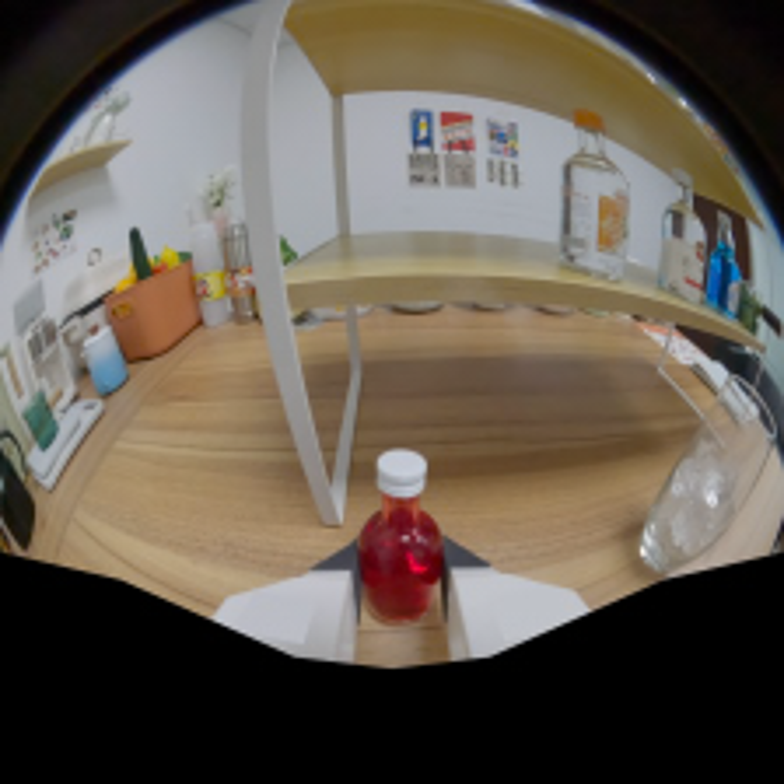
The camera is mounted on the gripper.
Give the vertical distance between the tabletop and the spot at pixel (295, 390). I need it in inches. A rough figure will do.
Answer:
4 inches.
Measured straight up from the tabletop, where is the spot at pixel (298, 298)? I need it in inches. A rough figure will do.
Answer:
6 inches.
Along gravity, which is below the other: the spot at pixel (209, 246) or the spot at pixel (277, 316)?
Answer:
The spot at pixel (277, 316).
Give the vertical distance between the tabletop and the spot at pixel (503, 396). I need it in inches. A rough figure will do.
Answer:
0 inches.
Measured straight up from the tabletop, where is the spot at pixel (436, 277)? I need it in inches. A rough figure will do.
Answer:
6 inches.
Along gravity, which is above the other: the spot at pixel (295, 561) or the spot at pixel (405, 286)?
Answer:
The spot at pixel (405, 286).
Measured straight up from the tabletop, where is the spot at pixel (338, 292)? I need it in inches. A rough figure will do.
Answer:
6 inches.
